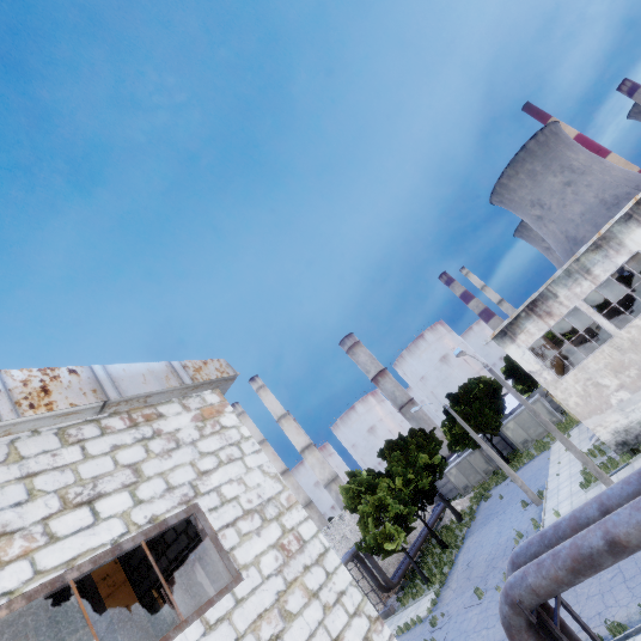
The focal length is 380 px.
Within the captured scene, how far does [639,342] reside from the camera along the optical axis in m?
20.5

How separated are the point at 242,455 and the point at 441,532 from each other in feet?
131

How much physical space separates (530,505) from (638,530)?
2490 centimetres

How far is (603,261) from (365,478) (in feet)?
75.2

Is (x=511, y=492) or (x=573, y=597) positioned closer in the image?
(x=573, y=597)

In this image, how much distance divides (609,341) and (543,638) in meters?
19.7

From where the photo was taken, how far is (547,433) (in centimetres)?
3950

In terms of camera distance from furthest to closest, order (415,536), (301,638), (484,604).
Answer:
(415,536)
(484,604)
(301,638)

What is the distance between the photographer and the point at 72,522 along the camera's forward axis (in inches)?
149

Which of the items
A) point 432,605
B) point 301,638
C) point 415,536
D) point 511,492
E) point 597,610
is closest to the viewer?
point 301,638

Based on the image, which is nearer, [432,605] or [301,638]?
[301,638]

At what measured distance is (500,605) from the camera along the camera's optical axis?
22.4ft

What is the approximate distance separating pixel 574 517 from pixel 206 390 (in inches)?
287

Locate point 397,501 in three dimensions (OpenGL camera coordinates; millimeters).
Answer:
(6377, -15040, -30684)

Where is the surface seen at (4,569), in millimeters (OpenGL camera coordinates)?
(-2677, -2129, -3246)

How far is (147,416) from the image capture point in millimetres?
5231

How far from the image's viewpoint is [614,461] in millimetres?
21284

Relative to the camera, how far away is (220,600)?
157 inches

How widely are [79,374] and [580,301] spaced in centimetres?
2513

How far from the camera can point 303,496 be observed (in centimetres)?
5905

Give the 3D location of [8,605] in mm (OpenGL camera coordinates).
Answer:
(-2540, -2344, -3113)

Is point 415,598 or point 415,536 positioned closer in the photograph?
point 415,598

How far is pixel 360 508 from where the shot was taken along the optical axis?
3033 cm
